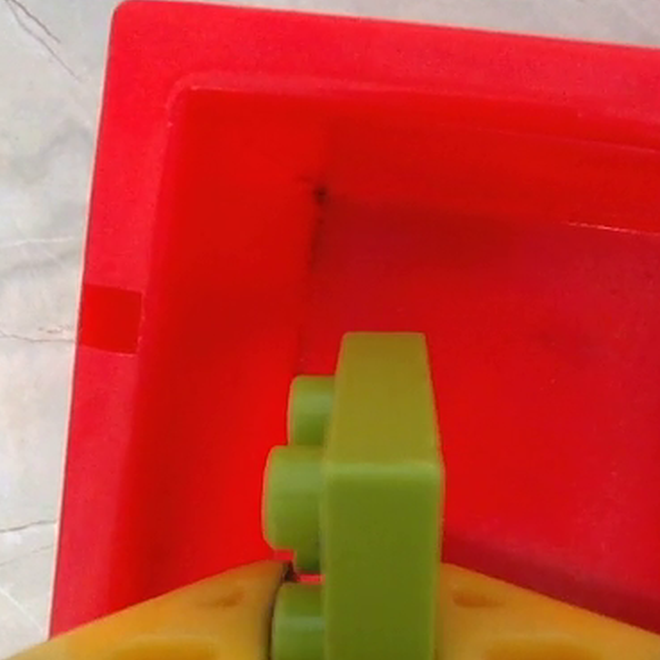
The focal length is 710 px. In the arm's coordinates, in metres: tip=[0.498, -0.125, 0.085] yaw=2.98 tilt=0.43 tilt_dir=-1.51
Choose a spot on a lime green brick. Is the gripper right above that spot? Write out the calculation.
Lime green brick: at (376, 510)
Going straight down, the gripper lands at: (349, 599)
Offset right in the image ≈ 0.006 m
Offset up in the image ≈ 0.021 m
Image right, in the arm's axes = (cos(yaw), sin(yaw)) = (cos(2.98), sin(2.98)) = (-0.987, 0.161)
Image up, in the arm's axes = (-sin(yaw), cos(yaw)) = (-0.161, -0.987)
Move = offset right · image right + offset up · image up = 0.006 · (-0.987, 0.161) + 0.021 · (-0.161, -0.987) = (-0.009, -0.020) m
Goal = tip + move = (0.498, -0.125) + (-0.009, -0.020) = (0.489, -0.145) m
Distance to move = √((-0.009)² + (-0.020)²) = 0.022 m
Lined up (within 0.02 m)? 0.022 ≥ 0.02, so no
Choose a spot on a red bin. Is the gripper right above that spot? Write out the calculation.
Red bin: at (228, 117)
Going straight down, the gripper lands at: (349, 599)
Offset right in the image ≈ -0.011 m
Offset up in the image ≈ 0.059 m
Image right, in the arm's axes = (cos(yaw), sin(yaw)) = (cos(2.98), sin(2.98)) = (-0.987, 0.161)
Image up, in the arm's axes = (-sin(yaw), cos(yaw)) = (-0.161, -0.987)
Move = offset right · image right + offset up · image up = -0.011 · (-0.987, 0.161) + 0.059 · (-0.161, -0.987) = (0.001, -0.060) m
Goal = tip + move = (0.498, -0.125) + (0.001, -0.060) = (0.499, -0.185) m
Distance to move = √(0.001² + (-0.060)²) = 0.060 m
Lined up (within 0.02 m)? 0.060 ≥ 0.02, so no
